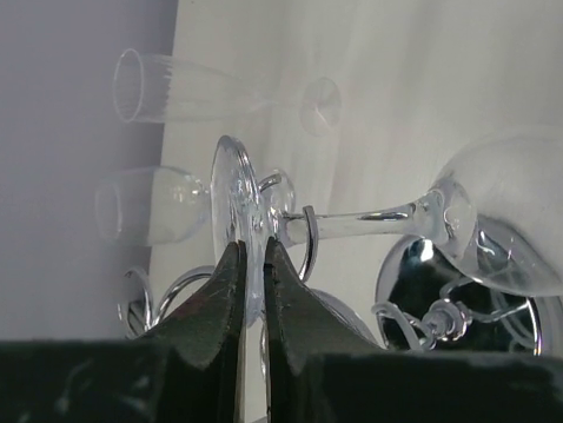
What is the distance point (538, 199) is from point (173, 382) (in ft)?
1.112

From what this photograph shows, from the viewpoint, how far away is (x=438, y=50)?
1.195 feet

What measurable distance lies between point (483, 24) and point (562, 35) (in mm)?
57

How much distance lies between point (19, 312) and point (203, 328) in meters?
0.811

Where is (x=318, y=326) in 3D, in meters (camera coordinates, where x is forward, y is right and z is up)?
(0.082, 0.006, -0.020)

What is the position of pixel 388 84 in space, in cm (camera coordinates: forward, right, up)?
(40.4, 9.4, 11.2)

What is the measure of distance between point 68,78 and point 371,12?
485 millimetres

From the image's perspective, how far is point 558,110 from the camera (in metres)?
0.303

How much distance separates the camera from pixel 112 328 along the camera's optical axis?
2.891 ft

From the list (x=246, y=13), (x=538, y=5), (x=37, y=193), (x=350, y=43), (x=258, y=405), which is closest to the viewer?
(x=258, y=405)

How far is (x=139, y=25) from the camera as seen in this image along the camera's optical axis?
0.716 metres

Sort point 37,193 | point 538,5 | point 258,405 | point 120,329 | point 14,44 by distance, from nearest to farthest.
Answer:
1. point 258,405
2. point 538,5
3. point 14,44
4. point 37,193
5. point 120,329

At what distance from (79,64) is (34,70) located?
2.52 inches

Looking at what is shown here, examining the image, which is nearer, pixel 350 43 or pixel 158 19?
pixel 350 43

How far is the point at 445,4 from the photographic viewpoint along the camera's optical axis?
0.357 meters

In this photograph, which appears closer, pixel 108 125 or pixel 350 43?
pixel 350 43

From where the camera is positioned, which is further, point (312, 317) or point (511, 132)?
point (511, 132)

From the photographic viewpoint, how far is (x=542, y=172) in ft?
1.029

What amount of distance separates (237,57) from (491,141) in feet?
1.139

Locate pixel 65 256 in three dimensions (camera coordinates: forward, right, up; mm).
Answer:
(774, -366, -75)

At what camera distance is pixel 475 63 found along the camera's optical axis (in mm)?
343

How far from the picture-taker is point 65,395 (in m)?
0.032

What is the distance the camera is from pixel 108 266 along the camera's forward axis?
831 millimetres
